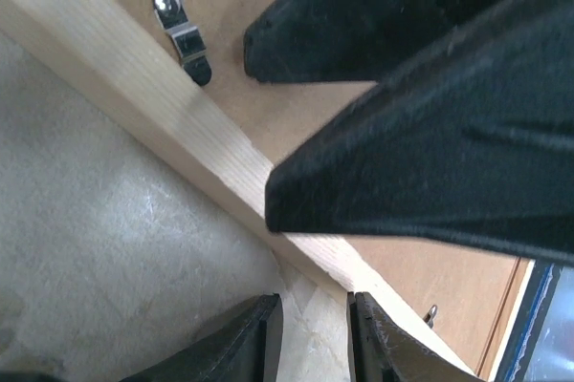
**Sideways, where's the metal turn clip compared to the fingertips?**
Laterally, the metal turn clip lies away from the gripper tips by 31 millimetres left.

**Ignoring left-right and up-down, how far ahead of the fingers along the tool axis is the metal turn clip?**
The forward distance from the fingertips along the tool axis to the metal turn clip is 24 millimetres.

